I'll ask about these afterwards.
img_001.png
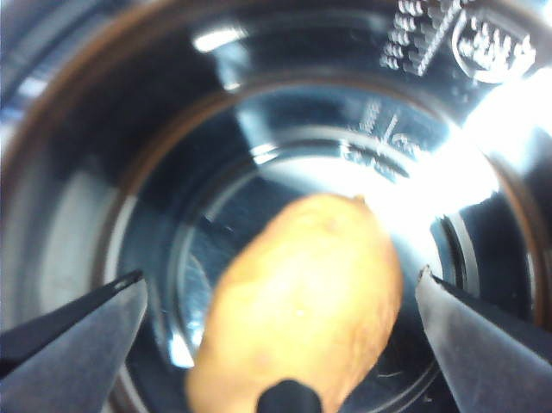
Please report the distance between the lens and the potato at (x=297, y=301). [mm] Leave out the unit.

115

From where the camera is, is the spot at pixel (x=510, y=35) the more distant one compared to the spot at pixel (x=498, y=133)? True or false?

false

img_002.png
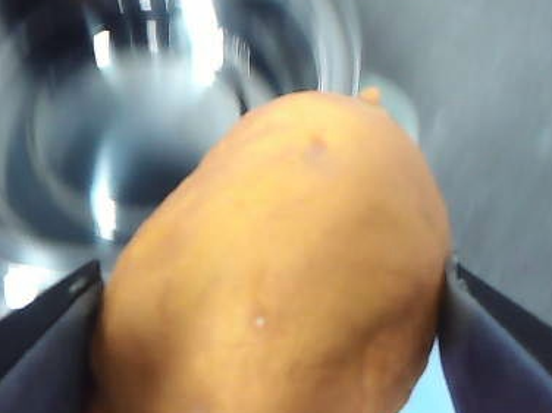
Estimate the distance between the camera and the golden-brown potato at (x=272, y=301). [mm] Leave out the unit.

96

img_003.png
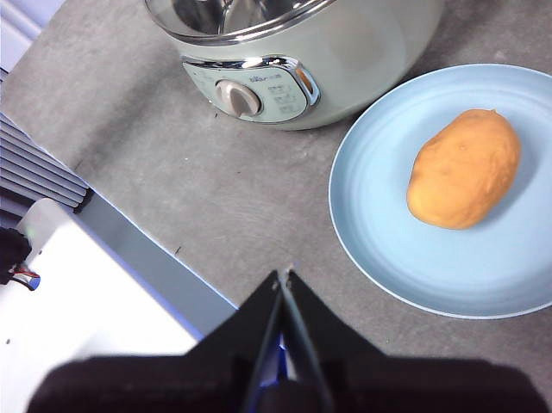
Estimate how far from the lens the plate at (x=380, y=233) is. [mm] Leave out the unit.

315

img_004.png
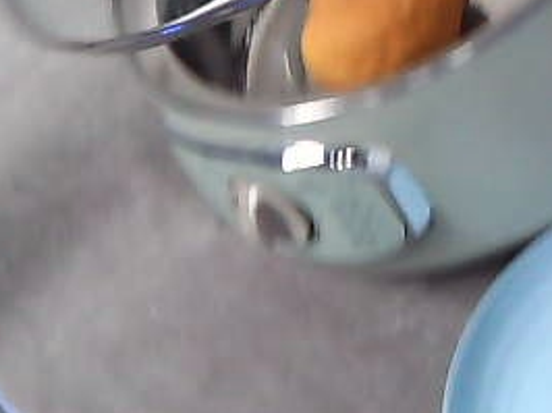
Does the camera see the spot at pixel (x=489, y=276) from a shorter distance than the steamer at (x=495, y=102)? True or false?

false

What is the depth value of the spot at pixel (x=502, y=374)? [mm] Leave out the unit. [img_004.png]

388

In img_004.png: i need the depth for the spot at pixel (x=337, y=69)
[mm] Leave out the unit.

408

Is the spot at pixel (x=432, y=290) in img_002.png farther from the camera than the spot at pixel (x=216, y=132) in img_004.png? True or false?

false

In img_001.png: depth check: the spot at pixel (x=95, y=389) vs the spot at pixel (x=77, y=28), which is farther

spot at pixel (x=77, y=28)

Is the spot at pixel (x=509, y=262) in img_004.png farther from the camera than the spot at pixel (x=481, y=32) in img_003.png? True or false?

true

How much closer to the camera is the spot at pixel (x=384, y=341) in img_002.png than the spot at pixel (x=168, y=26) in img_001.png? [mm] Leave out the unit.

29

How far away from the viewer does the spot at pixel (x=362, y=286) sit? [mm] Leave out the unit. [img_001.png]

117

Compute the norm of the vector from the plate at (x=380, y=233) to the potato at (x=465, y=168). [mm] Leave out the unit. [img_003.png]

87

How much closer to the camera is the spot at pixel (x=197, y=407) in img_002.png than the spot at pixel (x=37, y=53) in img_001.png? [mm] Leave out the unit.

31

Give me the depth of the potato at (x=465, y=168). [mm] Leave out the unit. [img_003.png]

254

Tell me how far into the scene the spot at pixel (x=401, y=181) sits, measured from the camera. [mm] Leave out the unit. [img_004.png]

357

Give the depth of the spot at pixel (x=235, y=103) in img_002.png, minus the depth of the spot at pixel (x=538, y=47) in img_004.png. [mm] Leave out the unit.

85

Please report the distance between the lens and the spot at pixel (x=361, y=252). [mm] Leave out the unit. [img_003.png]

305

